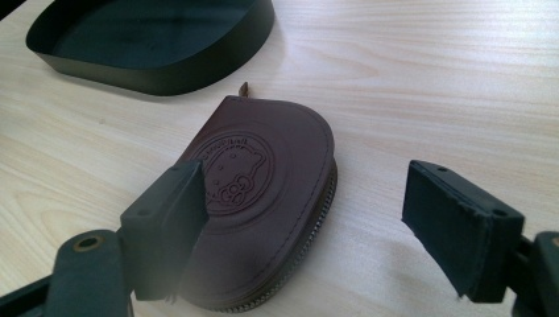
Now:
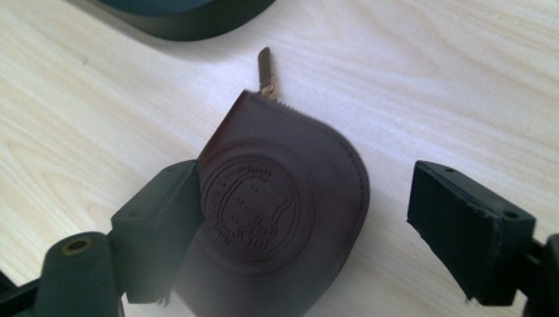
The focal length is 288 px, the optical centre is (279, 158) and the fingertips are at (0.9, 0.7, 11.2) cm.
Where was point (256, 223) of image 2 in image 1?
[235, 182]
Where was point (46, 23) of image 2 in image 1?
[78, 104]
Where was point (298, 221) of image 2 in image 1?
[273, 171]
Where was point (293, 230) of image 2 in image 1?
[269, 180]
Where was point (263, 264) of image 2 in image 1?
[241, 215]
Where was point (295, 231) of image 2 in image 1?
[272, 180]
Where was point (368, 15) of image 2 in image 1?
[318, 53]
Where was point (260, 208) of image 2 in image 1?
[238, 168]
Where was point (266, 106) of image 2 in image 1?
[244, 101]
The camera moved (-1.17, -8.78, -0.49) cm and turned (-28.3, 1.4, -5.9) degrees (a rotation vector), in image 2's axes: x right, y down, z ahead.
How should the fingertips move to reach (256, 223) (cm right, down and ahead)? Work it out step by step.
Match in image 1: (235, 182)
Lens distortion: small
Without the rotation = (235, 182) rotated by (28.3, -1.4, 5.9) degrees = (229, 27)
Parallax in y = 27 − 223 = -196 px
Pixels from centre = 27 − 158 = -131 px
Depth = (focal length × move down − pixels from centre × move ahead) / parallax = (288 × (-8.78) − (-131) × (-0.49)) / (-196) = (-2528.64 − 64.19) / (-196) = -2592.83 / (-196) = 13.2 cm
Right of the camera = (x − centre x) × depth / focal length = (256 − 279) × 13.2 / 288 = -1.1 cm
Down from the camera = (y − centre y) × depth / focal length = (223 − 158) × 13.2 / 288 = 3.0 cm
From the fingertips = (right, down, depth) − fingertips = (-1.1, 3.0, 13.2) − (0.9, 0.7, 11.2) = (-2.0, 2.3, 2.0) cm
Between the fingers? no
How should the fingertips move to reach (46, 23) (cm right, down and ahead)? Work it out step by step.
Match in image 1: (78, 104)
Lens distortion: small
Without the rotation = (78, 104) rotated by (28.3, -1.4, 5.9) degrees = (23, -109)
Parallax in y = -109 − 23 = -132 px
Pixels from centre = -109 − 158 = -267 px
Depth = (focal length × move down − pixels from centre × move ahead) / parallax = (288 × (-8.78) − (-267) × (-0.49)) / (-132) = (-2528.64 − 130.83) / (-132) = -2659.47 / (-132) = 20.1 cm
Right of the camera ≈ -16.4 cm
Down from the camera ≈ -9.6 cm
From the fingertips = (right, down, depth) − fingertips = (-16.4, -9.6, 20.1) − (0.9, 0.7, 11.2) = (-17.3, -10.3, 8.9) cm
Between the fingers? no
